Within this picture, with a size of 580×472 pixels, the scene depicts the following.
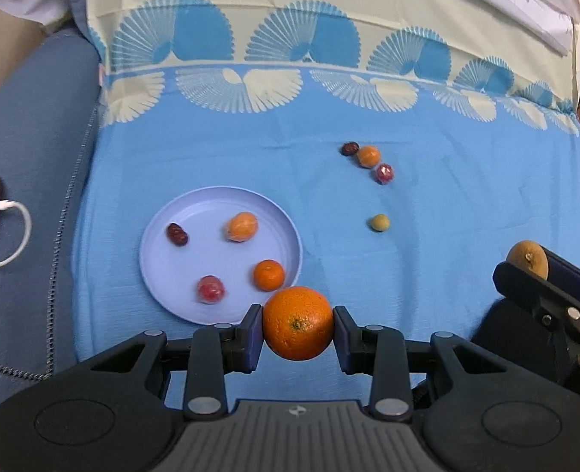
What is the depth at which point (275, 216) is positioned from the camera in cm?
42.1

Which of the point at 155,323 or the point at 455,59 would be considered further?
the point at 455,59

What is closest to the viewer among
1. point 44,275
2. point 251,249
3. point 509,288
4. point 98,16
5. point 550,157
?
point 509,288

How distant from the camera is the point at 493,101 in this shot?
0.768m

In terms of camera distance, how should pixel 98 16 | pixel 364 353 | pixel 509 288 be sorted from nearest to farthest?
pixel 364 353
pixel 509 288
pixel 98 16

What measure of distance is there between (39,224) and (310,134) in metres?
0.454

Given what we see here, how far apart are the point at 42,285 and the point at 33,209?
3.39 inches

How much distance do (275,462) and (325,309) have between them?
9.3 centimetres

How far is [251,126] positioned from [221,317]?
35.2 centimetres

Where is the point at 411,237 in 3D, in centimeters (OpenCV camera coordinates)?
(17.8, 0.3, 44.6)

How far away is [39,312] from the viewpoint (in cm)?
24.7

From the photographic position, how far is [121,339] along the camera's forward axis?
0.308 metres

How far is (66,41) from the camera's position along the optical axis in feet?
1.400

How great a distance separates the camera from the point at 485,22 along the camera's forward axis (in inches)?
24.50

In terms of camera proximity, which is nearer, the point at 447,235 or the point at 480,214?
the point at 447,235

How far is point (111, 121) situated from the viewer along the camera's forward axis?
51.4cm

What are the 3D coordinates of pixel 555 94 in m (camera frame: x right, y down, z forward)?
(1.042, -0.559, 0.832)

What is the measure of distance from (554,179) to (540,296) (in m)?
0.773

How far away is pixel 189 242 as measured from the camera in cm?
39.3

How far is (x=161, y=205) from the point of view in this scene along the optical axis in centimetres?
42.7

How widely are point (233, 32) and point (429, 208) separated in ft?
1.710

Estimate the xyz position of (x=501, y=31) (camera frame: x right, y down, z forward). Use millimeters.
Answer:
(626, -613, 646)

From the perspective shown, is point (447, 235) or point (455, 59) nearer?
point (447, 235)
